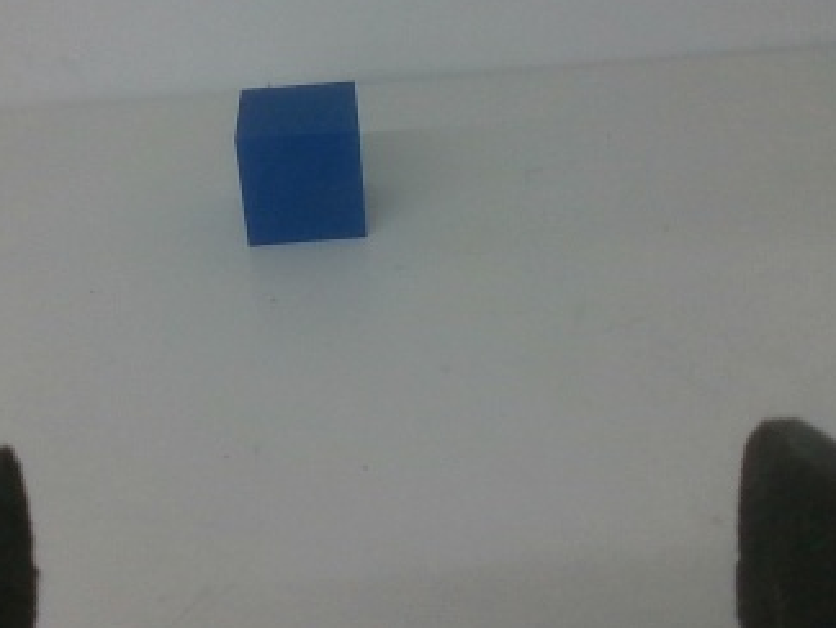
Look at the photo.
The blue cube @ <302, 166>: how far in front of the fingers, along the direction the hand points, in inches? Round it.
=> 14 in
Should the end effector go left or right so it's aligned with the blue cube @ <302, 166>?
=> left
